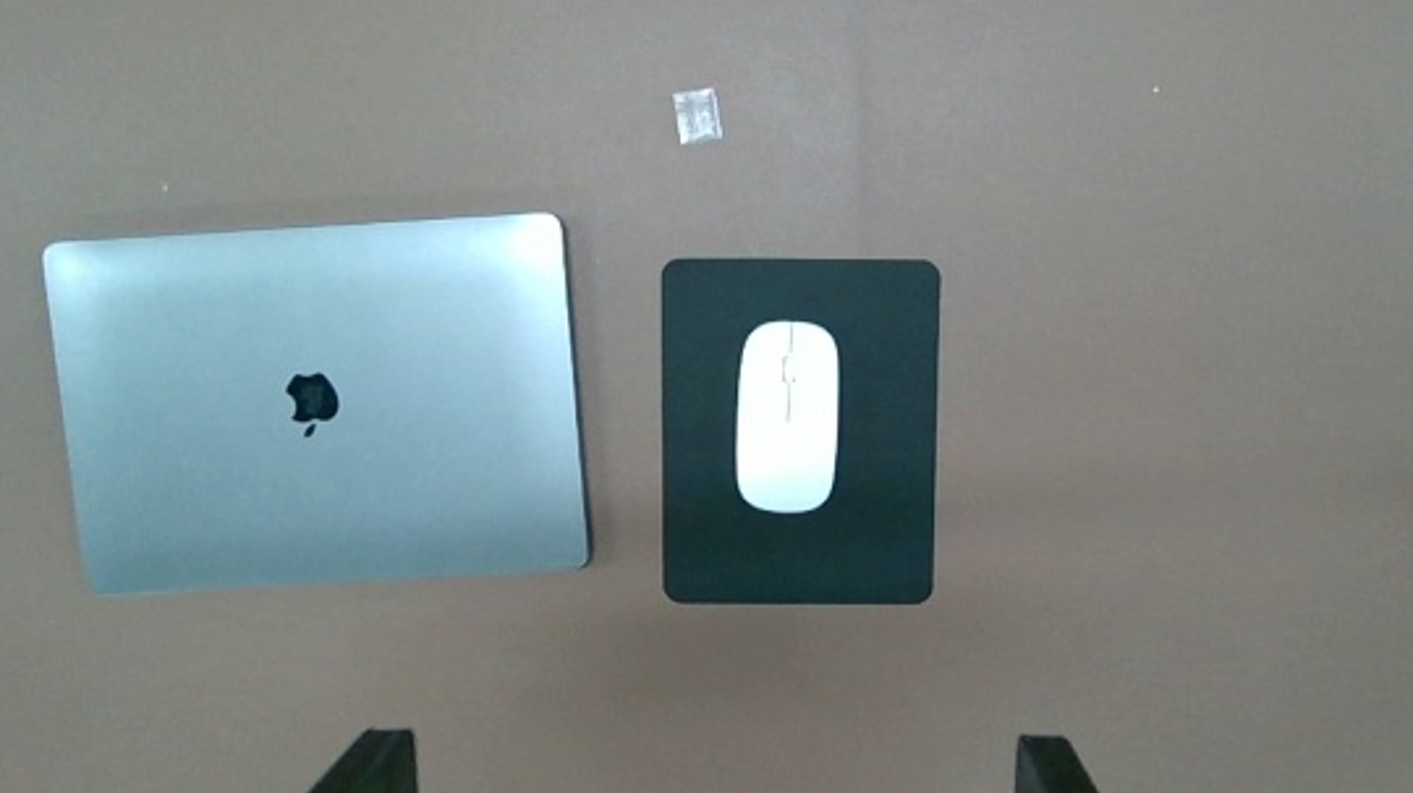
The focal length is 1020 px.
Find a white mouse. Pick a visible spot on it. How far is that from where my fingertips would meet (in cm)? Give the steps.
Where the fingertips would meet: at (719, 758), depth ≈ 16.4 cm
White mouse: at (788, 357), depth ≈ 60.1 cm
Forward = object depth - fingertip depth = 60.1 - 16.4 = 43.7 cm
Right of the fingertips ≈ 1.4 cm
Down from the fingertips ≈ -7.3 cm
Distance = √(forward² + right² + down²) = √(43.7² + 1.4² + (-7.3)²) = 44.3 cm
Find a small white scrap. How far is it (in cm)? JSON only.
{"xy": [697, 108], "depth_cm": 58.8}
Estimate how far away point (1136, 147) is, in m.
0.59
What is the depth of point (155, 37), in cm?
58.5
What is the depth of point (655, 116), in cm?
58.8
